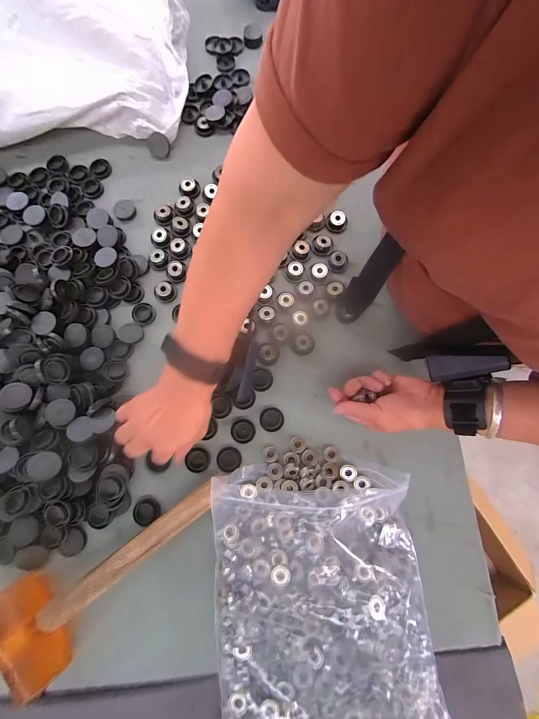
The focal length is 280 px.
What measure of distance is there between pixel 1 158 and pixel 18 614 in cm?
65.5

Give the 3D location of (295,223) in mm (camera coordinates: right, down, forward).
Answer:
(22, -111, 244)

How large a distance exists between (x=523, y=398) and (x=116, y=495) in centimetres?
45.0

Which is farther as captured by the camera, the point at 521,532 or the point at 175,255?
the point at 521,532

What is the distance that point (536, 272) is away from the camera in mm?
163

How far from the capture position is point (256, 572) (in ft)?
1.01

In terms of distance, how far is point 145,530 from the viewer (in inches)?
12.62

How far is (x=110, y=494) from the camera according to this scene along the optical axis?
33.0 cm

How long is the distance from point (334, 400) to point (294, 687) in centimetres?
30.5

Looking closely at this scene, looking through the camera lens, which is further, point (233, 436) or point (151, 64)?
point (151, 64)

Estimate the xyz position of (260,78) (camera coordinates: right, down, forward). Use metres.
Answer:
(-0.005, -0.151, 0.165)

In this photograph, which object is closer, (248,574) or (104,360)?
(248,574)

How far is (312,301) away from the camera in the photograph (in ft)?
1.34

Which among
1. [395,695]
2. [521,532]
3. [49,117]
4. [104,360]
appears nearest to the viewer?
[395,695]

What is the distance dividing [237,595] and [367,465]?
21.0cm

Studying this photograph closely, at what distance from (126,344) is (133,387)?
6.3cm

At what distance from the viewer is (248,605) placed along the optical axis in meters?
0.29

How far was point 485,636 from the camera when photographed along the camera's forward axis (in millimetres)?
323

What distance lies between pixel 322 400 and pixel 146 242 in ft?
1.16

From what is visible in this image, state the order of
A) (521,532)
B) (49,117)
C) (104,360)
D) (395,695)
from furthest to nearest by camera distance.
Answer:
1. (521,532)
2. (49,117)
3. (104,360)
4. (395,695)

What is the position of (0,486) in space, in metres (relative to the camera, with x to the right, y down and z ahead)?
(-0.333, 0.160, 0.338)

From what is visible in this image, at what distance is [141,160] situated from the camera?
1.570 feet

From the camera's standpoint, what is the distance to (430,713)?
276 millimetres
